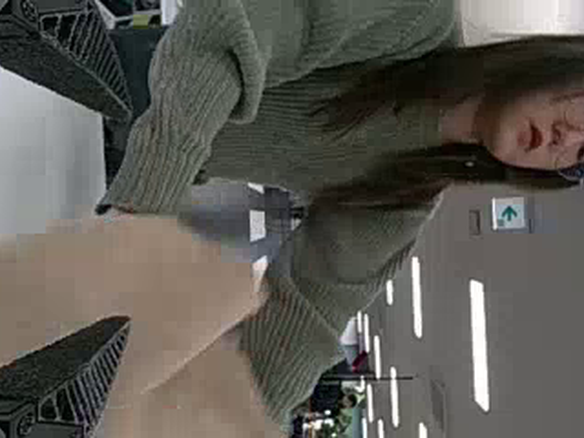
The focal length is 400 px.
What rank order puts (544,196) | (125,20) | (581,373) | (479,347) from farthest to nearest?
(479,347) > (544,196) > (581,373) > (125,20)

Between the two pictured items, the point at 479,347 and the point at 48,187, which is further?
the point at 479,347

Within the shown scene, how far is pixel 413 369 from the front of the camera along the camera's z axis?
6798mm

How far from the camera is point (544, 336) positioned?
9.261 ft

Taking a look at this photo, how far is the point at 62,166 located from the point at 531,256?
3.246m

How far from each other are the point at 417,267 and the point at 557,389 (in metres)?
3.652

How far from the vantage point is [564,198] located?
253.3 cm

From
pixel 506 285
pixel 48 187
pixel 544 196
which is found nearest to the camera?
pixel 48 187

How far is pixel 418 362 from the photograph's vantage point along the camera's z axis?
6.406 m

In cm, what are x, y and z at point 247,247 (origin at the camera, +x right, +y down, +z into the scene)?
(-71.6, 44.9, 630.6)

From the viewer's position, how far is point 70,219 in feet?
1.593

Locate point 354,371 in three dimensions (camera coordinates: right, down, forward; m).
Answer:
(1.034, 2.516, 6.536)

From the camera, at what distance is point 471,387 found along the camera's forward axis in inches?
165.83

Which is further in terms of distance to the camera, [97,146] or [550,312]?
[550,312]

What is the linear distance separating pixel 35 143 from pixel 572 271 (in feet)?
9.600

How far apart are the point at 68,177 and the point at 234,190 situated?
5173 mm

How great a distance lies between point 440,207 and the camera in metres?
5.061

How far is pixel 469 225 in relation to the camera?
4.006m

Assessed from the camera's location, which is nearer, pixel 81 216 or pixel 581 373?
pixel 81 216

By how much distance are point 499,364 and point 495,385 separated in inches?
9.53

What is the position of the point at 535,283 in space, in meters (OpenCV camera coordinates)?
(1.792, 0.477, 2.917)

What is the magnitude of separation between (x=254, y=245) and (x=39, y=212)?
21.975 ft

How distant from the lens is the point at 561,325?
2625mm
